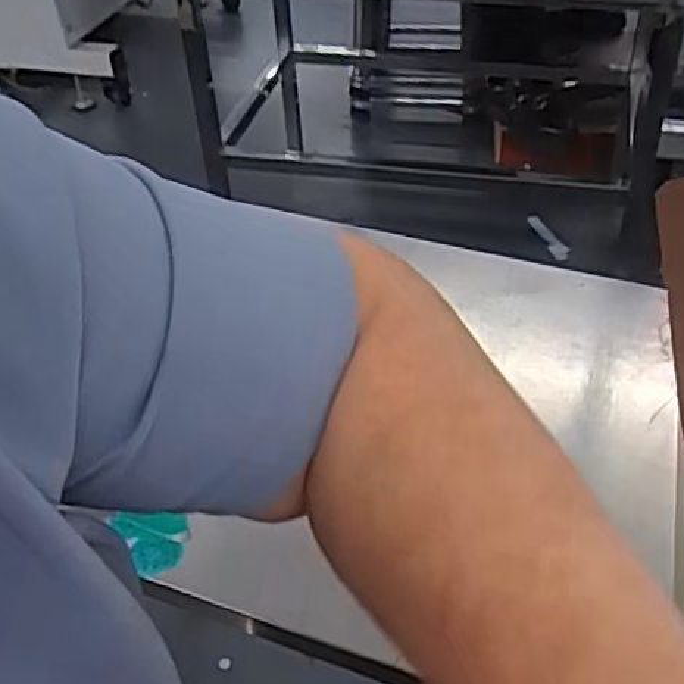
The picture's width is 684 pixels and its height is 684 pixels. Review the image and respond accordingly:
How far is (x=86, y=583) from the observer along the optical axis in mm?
209

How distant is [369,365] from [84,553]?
4.07 inches

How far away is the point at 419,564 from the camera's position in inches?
9.21

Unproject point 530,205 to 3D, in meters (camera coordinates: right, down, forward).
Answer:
(0.416, -0.298, 1.833)

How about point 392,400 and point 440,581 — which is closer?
point 440,581

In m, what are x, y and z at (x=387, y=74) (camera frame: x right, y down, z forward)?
(0.118, -0.664, 2.110)

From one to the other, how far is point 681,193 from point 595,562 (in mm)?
371

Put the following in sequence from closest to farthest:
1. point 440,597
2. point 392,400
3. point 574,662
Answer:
point 574,662 → point 440,597 → point 392,400

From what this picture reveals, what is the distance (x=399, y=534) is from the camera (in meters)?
0.240

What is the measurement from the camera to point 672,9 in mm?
1215

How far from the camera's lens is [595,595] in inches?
8.37

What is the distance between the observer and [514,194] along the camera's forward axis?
1857 millimetres

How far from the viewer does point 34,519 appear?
0.196 metres

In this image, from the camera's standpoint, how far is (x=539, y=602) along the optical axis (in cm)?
21.1

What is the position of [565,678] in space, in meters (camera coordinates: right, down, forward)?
(0.056, 0.083, 0.201)

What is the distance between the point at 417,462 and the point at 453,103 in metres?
2.014

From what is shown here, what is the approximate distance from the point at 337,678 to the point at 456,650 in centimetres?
41.9

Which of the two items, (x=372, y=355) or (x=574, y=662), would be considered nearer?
(x=574, y=662)

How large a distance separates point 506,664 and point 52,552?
0.383 ft

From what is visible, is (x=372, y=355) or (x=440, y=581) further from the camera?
(x=372, y=355)

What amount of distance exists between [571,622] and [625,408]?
58.2 cm

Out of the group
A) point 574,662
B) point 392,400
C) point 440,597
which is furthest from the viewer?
point 392,400

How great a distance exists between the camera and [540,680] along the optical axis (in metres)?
0.202
